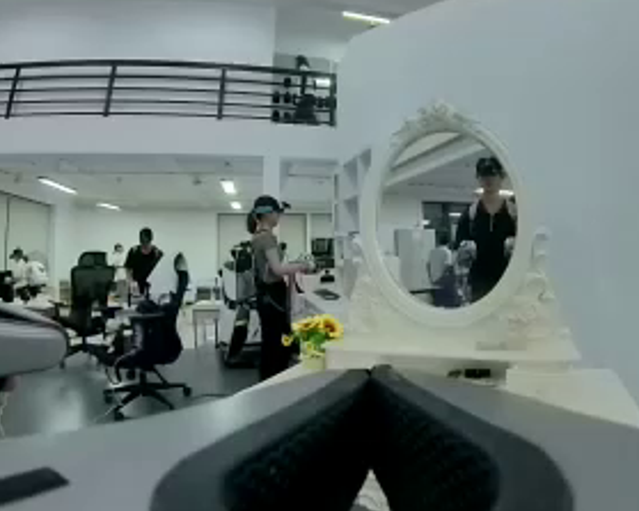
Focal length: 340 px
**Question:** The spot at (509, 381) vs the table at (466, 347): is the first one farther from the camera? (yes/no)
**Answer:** no

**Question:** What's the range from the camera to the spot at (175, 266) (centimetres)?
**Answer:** 269.5 centimetres

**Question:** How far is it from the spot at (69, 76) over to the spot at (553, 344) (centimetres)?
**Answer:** 551.4 centimetres

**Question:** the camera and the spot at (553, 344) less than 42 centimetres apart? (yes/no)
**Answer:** no

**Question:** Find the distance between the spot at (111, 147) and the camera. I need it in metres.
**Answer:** 3.848 metres

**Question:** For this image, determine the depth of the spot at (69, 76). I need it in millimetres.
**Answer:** 3747 millimetres

